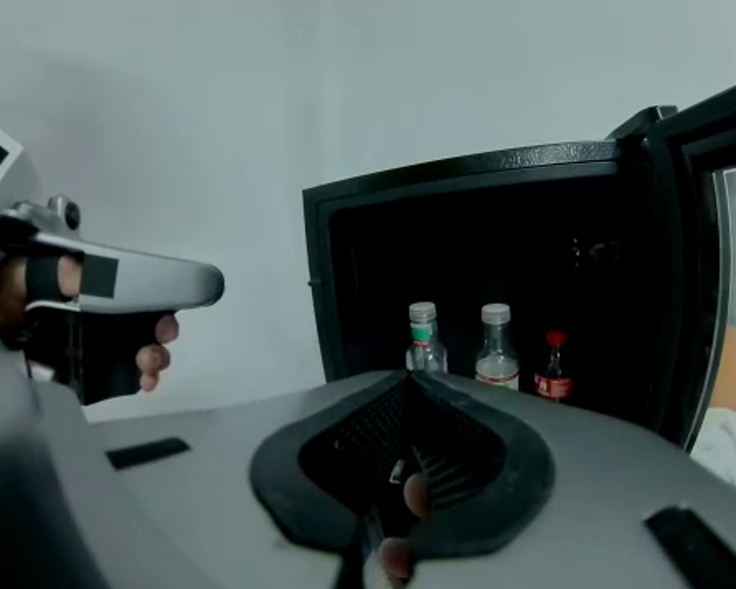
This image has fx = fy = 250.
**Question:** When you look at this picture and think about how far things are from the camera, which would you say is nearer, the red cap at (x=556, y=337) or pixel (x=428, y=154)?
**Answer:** The red cap at (x=556, y=337)

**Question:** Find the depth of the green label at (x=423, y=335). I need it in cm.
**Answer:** 36cm

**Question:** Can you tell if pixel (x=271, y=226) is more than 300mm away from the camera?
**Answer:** Yes

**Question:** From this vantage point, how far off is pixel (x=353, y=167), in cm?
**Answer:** 61cm

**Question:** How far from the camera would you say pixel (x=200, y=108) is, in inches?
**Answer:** 17in

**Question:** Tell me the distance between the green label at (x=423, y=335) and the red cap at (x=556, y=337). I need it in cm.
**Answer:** 19cm

